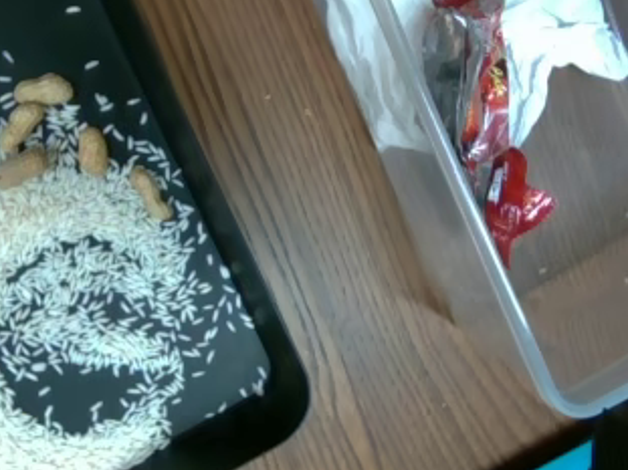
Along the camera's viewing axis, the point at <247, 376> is 13.2 in out.
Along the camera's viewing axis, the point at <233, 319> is 13.0 in out.
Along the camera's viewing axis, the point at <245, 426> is 12.9 in out.
